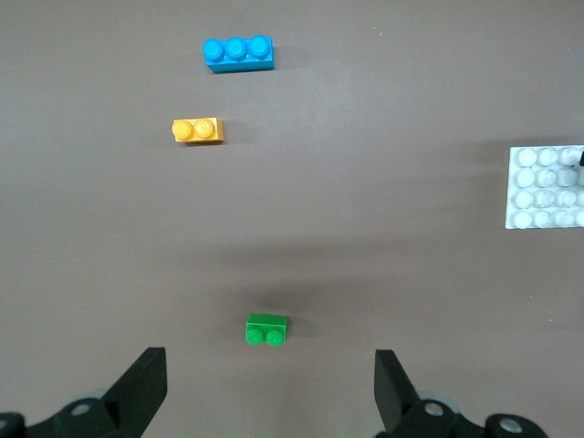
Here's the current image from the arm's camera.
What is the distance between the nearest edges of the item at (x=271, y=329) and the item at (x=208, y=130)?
~0.279 meters
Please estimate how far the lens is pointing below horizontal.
~81 deg
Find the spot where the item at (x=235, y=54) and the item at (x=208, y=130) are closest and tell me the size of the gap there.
~0.067 meters
